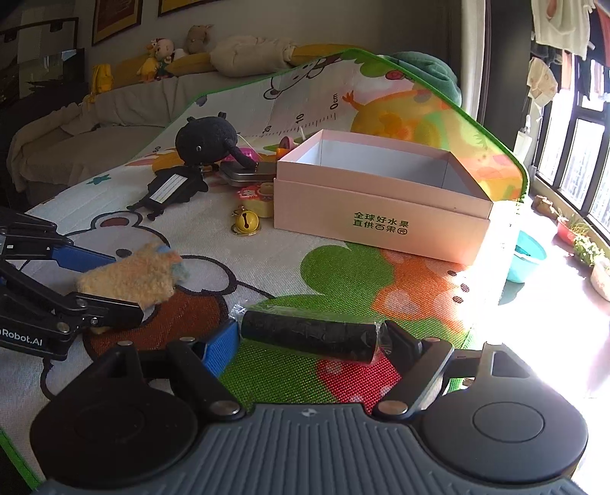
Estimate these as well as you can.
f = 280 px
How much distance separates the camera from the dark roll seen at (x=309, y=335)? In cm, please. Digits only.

13

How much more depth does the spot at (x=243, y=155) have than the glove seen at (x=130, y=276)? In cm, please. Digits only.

17

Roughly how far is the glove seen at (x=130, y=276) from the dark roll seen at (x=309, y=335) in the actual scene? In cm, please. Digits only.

13

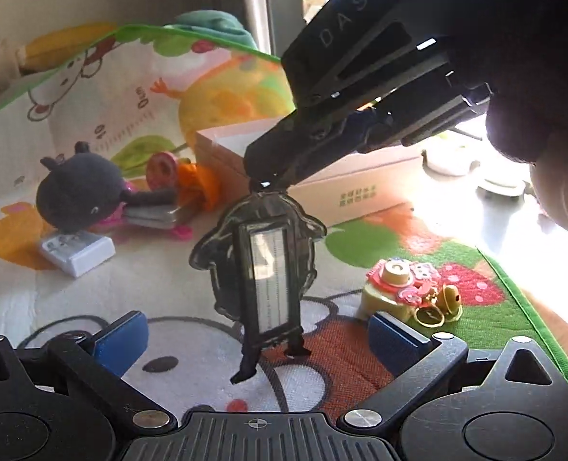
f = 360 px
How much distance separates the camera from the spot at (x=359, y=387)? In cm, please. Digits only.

18

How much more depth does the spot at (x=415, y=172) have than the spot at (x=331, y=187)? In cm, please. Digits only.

6

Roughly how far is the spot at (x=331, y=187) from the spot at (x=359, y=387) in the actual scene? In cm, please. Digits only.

19

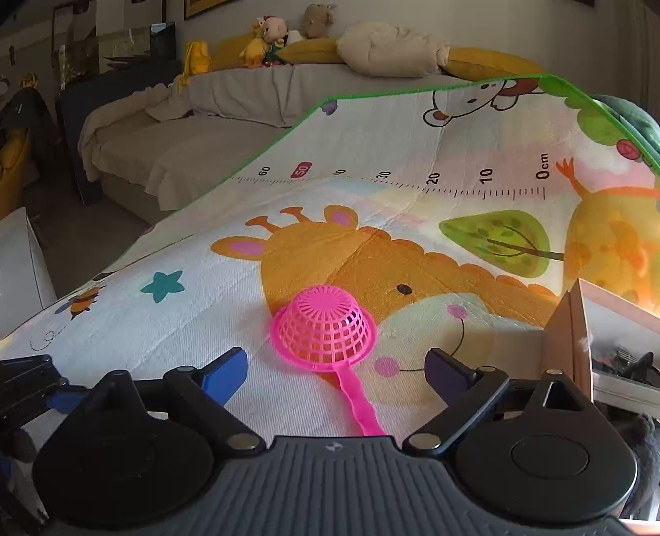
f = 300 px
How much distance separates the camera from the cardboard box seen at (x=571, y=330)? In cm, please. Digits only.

17

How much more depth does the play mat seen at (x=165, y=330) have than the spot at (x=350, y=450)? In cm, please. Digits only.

17

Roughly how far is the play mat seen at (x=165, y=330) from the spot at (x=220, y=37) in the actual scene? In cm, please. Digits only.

207

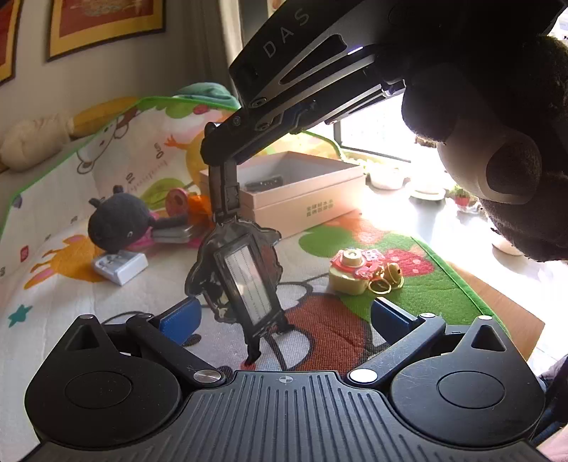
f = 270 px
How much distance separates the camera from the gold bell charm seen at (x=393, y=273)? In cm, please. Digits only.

23

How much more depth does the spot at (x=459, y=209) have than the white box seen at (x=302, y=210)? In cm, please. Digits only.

128

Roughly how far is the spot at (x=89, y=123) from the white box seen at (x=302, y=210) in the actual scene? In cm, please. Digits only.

110

